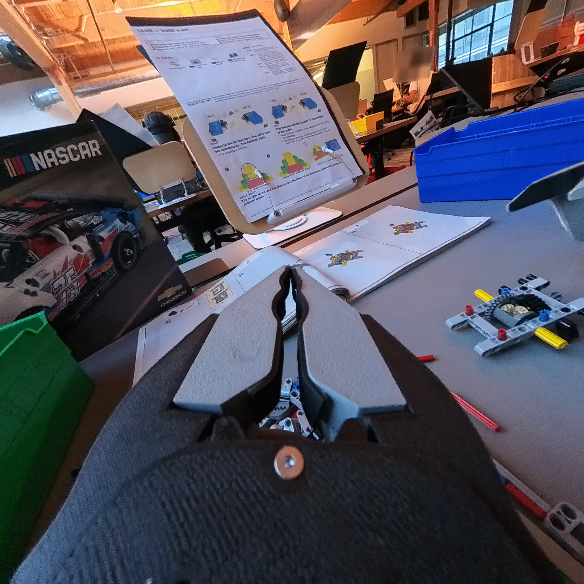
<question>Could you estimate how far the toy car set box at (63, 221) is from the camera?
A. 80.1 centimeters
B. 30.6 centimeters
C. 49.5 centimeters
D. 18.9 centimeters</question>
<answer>B</answer>
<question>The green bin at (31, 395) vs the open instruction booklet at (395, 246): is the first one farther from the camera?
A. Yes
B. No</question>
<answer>B</answer>
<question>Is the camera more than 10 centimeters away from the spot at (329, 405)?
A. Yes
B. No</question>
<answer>B</answer>
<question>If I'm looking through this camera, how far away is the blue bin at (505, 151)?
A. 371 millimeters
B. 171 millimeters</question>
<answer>A</answer>
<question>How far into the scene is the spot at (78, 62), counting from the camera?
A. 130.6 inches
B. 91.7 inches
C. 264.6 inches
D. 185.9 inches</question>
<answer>D</answer>
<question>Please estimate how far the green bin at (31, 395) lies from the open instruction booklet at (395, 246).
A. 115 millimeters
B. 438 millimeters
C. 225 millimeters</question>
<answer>B</answer>
